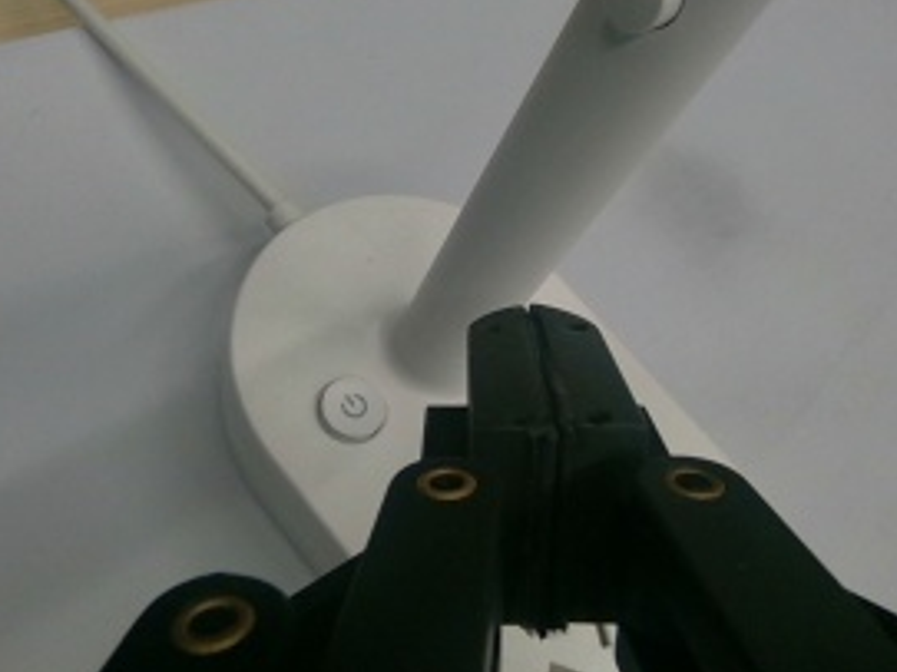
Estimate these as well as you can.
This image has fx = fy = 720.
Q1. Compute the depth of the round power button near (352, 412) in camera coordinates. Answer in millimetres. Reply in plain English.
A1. 167 mm, roughly.

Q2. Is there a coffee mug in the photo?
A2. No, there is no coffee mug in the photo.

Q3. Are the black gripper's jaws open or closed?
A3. The gripper's jaws are closed.

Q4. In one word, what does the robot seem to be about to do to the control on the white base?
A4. Pressing

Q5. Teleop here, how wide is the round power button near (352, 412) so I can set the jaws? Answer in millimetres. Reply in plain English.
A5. Maybe 15 mm.

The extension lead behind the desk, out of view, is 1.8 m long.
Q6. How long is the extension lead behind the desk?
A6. The extension lead is 1.8 m long.

